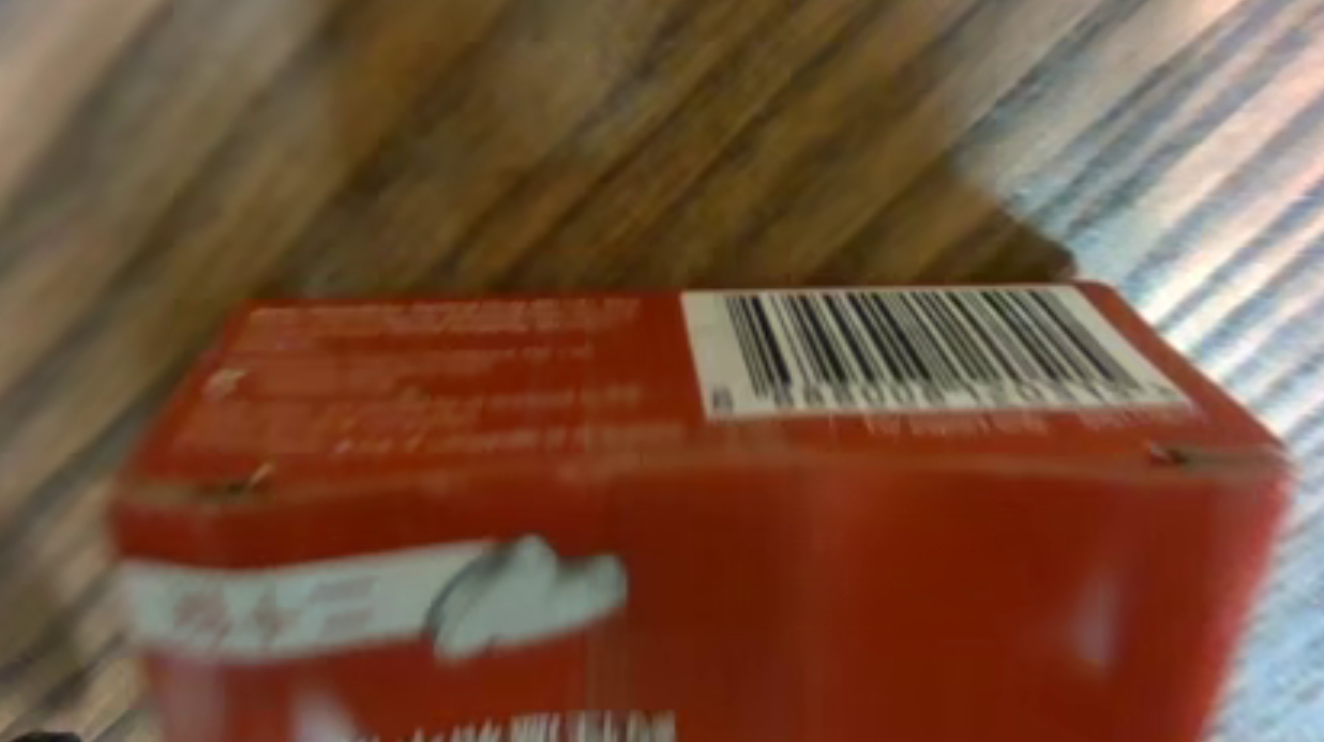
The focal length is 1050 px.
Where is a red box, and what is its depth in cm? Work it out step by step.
Location: (689, 608)
Endpoints: (149, 657), (1238, 632)
Size in pixels = sqrt((1238 - 149)^2 + (657 - 632)^2) = 1089 px
Real size: about 6.5 cm
Distance from the camera = focal length * real size / size in pixels = 1050 * 6.5 / 1089 = 6.3 cm
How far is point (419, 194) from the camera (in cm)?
8.3
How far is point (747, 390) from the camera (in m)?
0.067
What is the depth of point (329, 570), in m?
0.061
